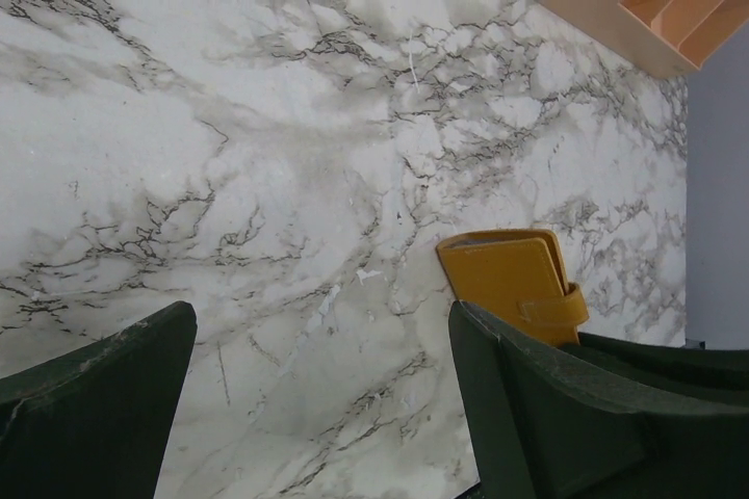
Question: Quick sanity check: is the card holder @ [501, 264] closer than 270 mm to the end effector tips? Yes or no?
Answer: Yes.

